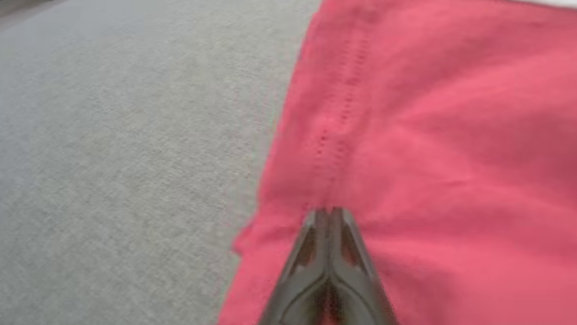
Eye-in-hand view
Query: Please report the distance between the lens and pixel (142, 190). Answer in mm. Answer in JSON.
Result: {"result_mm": 170}
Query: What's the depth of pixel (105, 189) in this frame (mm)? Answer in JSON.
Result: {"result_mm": 177}
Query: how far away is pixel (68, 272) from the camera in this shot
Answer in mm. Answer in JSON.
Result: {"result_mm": 149}
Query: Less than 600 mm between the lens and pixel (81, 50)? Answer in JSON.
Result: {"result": true}
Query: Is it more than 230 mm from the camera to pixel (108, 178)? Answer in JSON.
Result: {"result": false}
